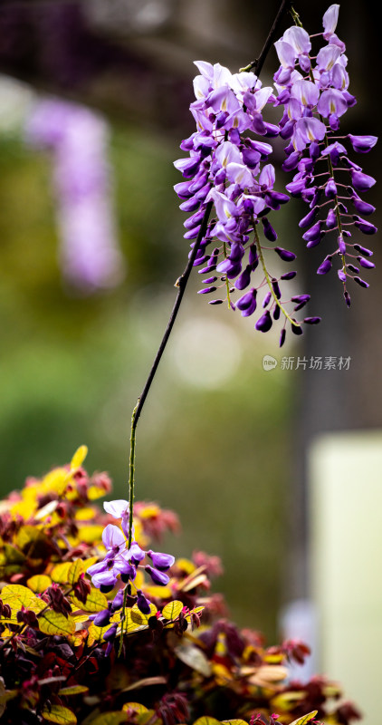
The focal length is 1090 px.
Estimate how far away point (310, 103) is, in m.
0.673
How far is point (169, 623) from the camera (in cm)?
69.1
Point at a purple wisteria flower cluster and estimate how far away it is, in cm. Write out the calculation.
Pixel: (234, 192)
Opposite edges: (215, 64), (256, 328)
Size in pixels = √((256 - 215)² + (328 - 64)²) = 267 px
Real size ≈ 16.4 cm
Depth = focal length · real size / size in pixels = 1090 · 16.4 / 267 = 67.0 cm
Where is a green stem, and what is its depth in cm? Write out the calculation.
Pixel: (131, 475)
Opposite edges: (129, 546), (138, 401)
Size in pixels = √((138 - 129)² + (546 - 401)²) = 145 px
Real size ≈ 8.8 cm
Depth = focal length · real size / size in pixels = 1090 · 8.8 / 145 = 66.2 cm
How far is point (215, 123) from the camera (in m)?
0.663
